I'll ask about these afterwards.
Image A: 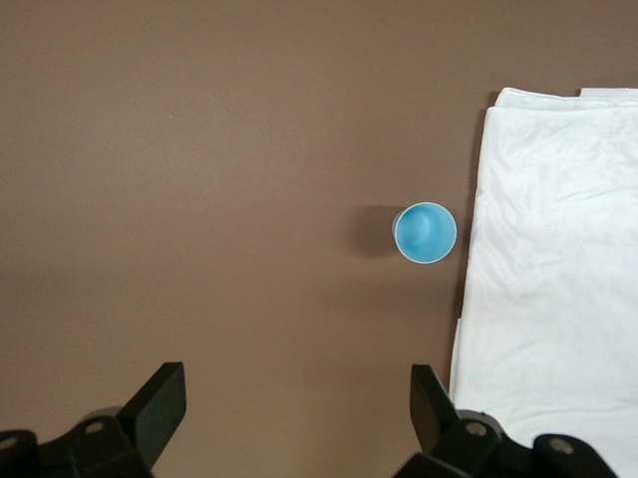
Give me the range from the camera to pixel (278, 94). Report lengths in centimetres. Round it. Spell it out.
fifty-four centimetres
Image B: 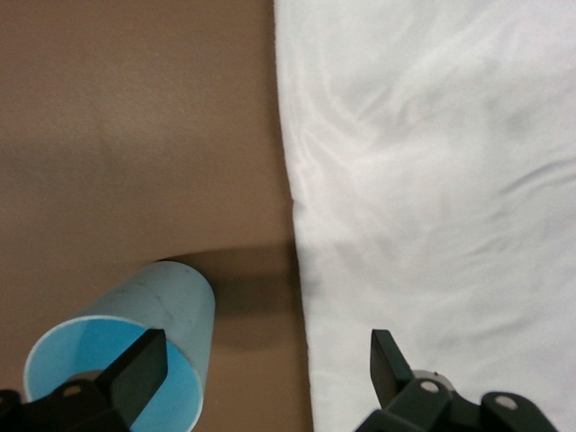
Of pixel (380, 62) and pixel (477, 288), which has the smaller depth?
pixel (380, 62)
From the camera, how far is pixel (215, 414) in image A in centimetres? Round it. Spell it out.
sixty centimetres
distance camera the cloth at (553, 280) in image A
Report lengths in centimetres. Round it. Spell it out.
fifty-six centimetres
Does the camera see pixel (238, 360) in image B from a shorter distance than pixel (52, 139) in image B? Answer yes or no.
no
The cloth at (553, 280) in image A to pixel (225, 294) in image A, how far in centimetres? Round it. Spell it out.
forty-eight centimetres
